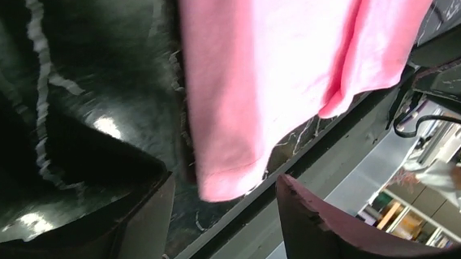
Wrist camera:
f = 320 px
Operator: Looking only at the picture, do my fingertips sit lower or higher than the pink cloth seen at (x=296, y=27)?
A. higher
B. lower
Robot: B
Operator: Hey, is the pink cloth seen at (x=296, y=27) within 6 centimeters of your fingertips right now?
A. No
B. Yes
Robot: A
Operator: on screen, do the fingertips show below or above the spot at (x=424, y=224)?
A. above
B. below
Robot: A
